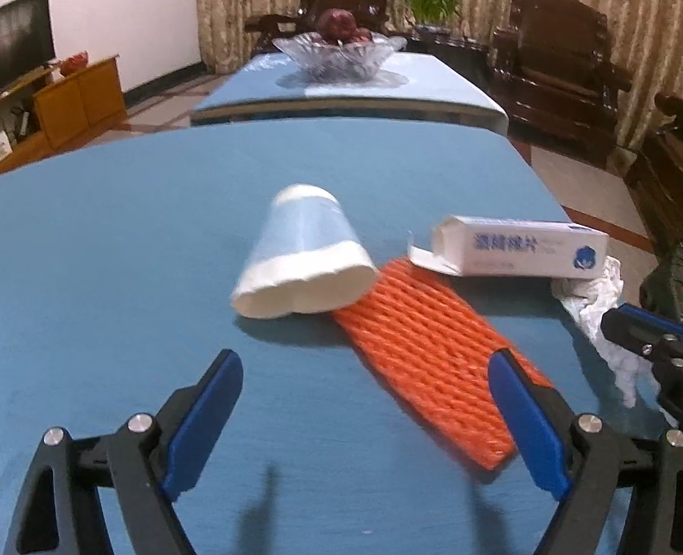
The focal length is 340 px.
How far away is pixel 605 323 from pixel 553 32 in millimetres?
2463

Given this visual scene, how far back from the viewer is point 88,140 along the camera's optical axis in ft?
6.46

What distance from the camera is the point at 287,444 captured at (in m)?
0.15

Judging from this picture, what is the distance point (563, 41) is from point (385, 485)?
8.397 ft

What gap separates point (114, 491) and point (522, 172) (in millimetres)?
451

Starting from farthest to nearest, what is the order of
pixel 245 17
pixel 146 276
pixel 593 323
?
pixel 245 17 > pixel 146 276 > pixel 593 323

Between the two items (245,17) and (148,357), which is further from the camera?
(245,17)

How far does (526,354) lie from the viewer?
0.18 metres

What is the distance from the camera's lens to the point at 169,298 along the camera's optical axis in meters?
0.22

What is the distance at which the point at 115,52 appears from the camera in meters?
2.09

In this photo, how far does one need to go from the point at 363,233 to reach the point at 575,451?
0.22m

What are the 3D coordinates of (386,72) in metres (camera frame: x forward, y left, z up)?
(0.659, -0.093, 0.450)

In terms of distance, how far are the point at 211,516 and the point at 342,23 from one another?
28.47 inches

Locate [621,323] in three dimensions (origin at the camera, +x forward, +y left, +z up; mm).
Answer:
(130, -140, -25)

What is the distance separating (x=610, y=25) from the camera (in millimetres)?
1304

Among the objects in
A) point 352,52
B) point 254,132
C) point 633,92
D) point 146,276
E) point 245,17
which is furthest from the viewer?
point 245,17

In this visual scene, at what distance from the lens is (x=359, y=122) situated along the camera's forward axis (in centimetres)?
42.2

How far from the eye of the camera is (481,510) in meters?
0.12

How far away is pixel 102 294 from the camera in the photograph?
0.22 meters

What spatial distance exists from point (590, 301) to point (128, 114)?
3290 millimetres

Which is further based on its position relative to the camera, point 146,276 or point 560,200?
point 560,200

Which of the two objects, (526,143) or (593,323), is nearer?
(593,323)

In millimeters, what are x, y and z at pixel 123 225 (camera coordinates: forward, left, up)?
(279, 210, 47)
